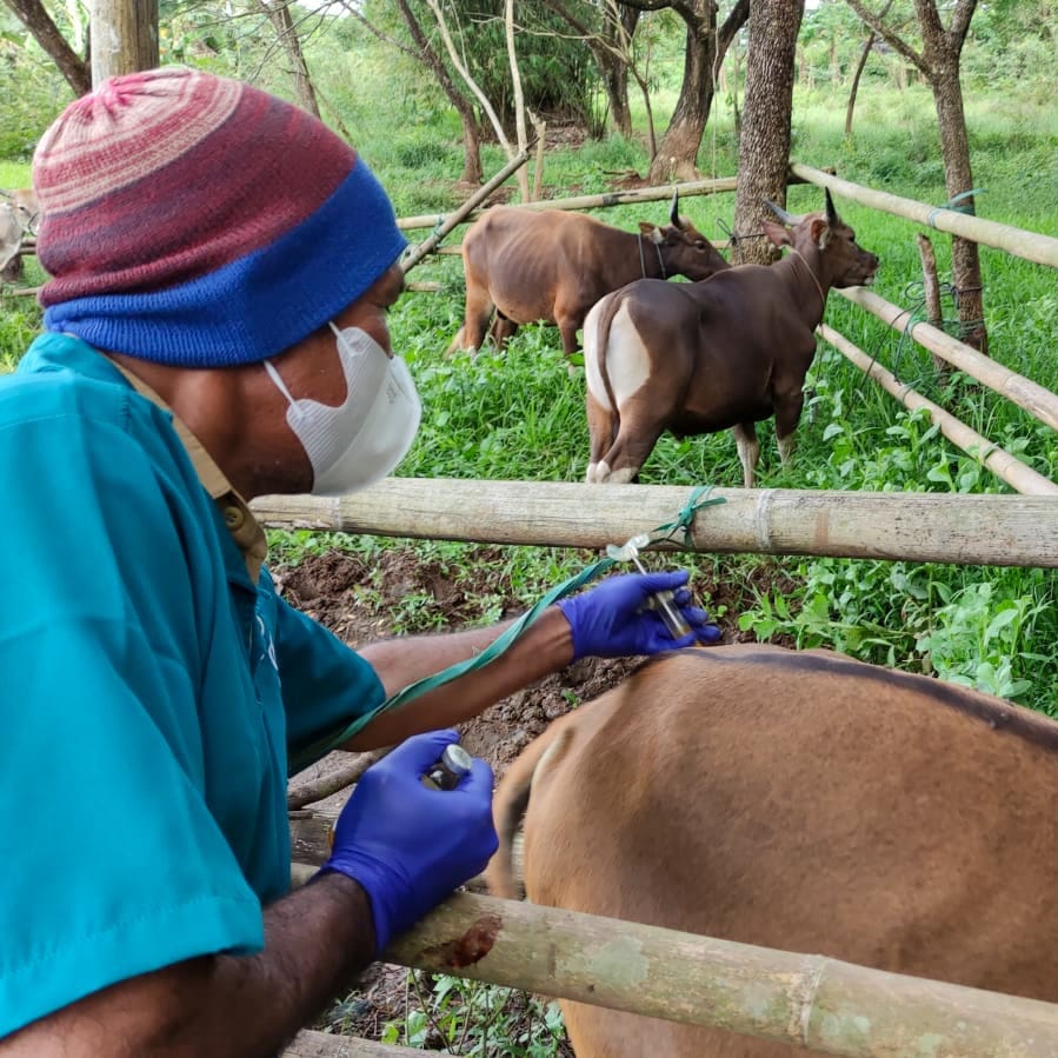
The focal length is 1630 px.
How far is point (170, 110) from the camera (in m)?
1.034
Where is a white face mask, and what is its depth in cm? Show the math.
Pixel: (358, 418)
Endpoints: (331, 494), (379, 345)
Size in pixels = √((379 − 331)² + (494 − 345)²) = 157 px
Real size ≈ 11.1 cm
Distance = focal length × real size / size in pixels = 1630 × 11.1 / 157 = 115.2 cm
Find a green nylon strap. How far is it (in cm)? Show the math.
Pixel: (508, 633)
Endpoints: (290, 771), (720, 496)
Size in pixels = √((720 − 290)² + (771 − 496)²) = 510 px
Real size ≈ 42.8 cm
Distance = focal length × real size / size in pixels = 1630 × 42.8 / 510 = 136.8 cm
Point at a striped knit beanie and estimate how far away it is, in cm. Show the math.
Pixel: (203, 220)
Endpoints: (40, 203), (404, 241)
Size in pixels = √((404 − 40)² + (241 − 203)²) = 366 px
Real size ≈ 23.4 cm
Distance = focal length × real size / size in pixels = 1630 × 23.4 / 366 = 104.2 cm
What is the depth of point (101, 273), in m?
1.029
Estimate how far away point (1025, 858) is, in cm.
122.8
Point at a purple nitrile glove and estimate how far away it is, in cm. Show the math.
Pixel: (412, 833)
Endpoints: (377, 946), (457, 734)
Size in pixels = √((457 − 377)² + (946 − 734)²) = 227 px
Real size ≈ 15.4 cm
Distance = focal length × real size / size in pixels = 1630 × 15.4 / 227 = 110.6 cm
